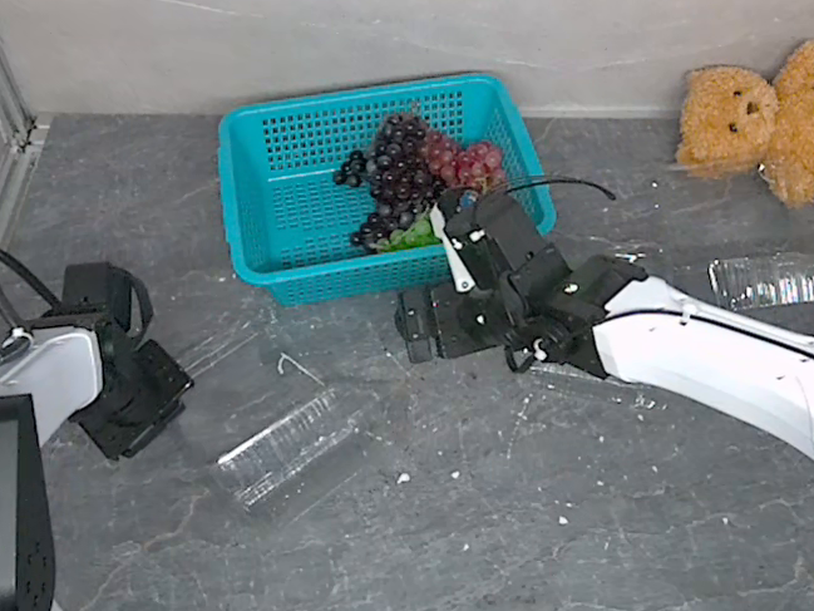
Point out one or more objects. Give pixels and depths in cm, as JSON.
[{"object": "brown teddy bear", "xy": [735, 122], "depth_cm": 111.3}]
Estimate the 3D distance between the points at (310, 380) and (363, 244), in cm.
18.0
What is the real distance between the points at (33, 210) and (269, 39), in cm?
36.4
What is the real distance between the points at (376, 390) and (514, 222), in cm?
35.5
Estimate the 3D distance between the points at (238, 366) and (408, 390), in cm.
18.7
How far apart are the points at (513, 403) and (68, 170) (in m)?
0.64
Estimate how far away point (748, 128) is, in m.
1.10
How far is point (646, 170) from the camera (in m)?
1.19
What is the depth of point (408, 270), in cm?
101.1
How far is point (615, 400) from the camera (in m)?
0.88
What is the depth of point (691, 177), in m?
1.16
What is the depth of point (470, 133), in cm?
117.8
